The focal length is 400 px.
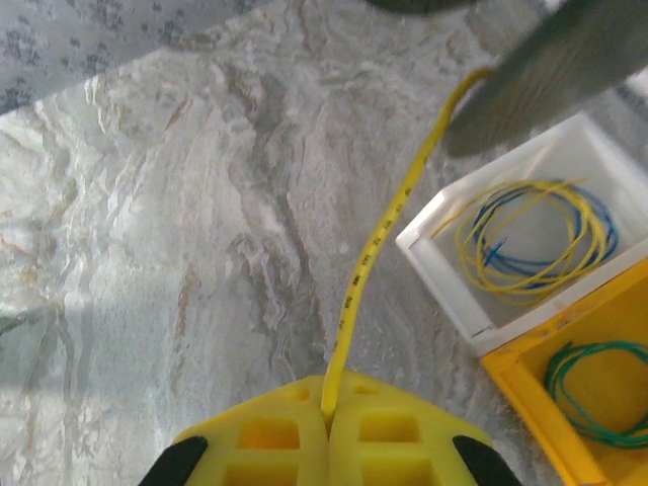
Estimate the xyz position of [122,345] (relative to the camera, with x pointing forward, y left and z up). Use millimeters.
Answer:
(377, 196, -98)

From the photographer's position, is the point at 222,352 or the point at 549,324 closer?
the point at 549,324

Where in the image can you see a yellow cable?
[390, 217]

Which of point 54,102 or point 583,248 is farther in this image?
point 54,102

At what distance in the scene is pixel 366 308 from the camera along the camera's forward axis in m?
0.37

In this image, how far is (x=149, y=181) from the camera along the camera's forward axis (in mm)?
440

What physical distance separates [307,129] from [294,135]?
16mm

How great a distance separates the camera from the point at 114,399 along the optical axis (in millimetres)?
360

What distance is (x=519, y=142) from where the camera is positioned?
1.348 ft

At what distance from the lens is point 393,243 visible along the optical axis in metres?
0.39

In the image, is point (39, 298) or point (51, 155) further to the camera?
point (51, 155)

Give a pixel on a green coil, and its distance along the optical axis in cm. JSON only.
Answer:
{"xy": [592, 389], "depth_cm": 31.5}

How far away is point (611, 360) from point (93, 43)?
2.263ft

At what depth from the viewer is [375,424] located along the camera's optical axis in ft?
0.24

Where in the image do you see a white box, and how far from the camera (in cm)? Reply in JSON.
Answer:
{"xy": [437, 287], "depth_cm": 33.1}

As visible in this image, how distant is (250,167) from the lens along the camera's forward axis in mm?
433

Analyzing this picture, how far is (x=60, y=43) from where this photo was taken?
51.0 centimetres

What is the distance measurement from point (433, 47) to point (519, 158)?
0.729 ft

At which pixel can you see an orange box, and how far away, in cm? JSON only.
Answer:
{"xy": [521, 389], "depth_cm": 29.3}

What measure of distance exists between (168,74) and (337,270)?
1.107ft

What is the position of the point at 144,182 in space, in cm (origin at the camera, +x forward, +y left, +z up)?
(44.1, 20.3, 6.8)
